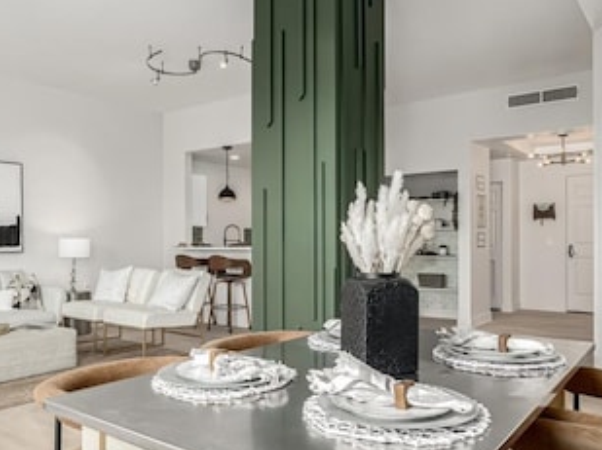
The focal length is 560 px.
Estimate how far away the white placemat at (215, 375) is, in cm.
117.5
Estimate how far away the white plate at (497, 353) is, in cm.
141.3
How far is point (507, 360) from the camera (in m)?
1.354
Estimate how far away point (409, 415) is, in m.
0.920
